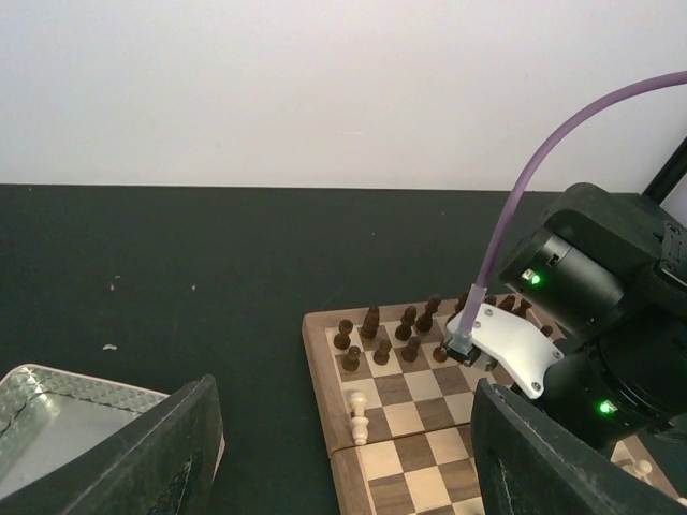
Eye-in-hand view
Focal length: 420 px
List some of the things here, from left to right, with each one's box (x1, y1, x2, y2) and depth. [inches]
1. silver metal tray: [0, 365, 167, 499]; 13.8 in
2. wooden chess board: [303, 300, 677, 515]; 13.7 in
3. dark brown chess piece: [334, 319, 353, 351]; 16.2 in
4. dark brown chess piece: [342, 345, 361, 372]; 15.5 in
5. light wooden chess piece: [350, 392, 369, 445]; 14.3 in
6. dark brown chess piece: [360, 306, 380, 339]; 16.6 in
7. dark brown chess piece: [372, 339, 392, 366]; 15.9 in
8. dark brown chess piece: [395, 306, 416, 341]; 16.9 in
9. dark brown chess piece: [401, 337, 421, 363]; 16.2 in
10. light wooden chess piece: [623, 460, 653, 482]; 13.8 in

